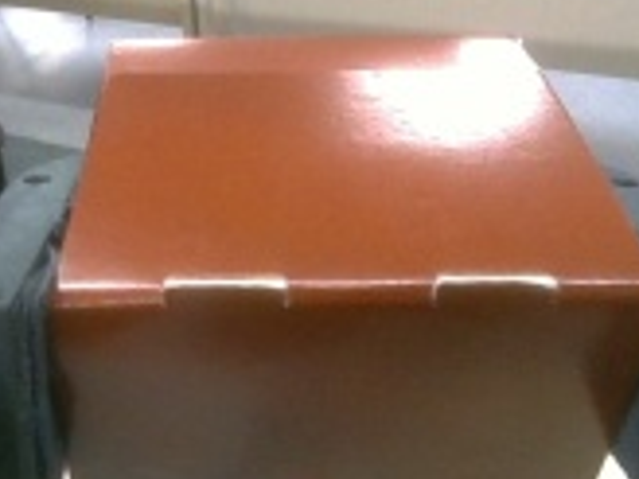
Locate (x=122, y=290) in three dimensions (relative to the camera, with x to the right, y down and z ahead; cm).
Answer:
(-1.7, 0.4, 7.2)

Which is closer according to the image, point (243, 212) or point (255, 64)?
point (243, 212)

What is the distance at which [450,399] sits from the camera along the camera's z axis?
3.29 inches

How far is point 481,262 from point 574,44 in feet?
5.11

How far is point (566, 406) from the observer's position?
86 millimetres

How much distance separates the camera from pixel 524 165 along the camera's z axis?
0.09 metres

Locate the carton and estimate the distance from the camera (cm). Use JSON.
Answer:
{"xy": [352, 134], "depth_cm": 9.2}

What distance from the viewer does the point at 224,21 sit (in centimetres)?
171.9

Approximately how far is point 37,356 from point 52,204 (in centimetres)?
2.0

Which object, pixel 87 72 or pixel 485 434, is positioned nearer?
pixel 485 434

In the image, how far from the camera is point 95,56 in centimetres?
245.9

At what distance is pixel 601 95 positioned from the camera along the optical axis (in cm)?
220.2

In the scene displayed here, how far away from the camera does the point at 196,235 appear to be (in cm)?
7.8

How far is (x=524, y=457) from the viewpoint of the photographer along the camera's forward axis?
0.09 meters

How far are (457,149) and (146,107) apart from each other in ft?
0.11

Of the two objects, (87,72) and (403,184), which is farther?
(87,72)

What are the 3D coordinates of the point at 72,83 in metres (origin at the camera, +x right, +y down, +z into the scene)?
(-0.697, -0.437, 2.299)

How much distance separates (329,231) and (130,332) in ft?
0.07
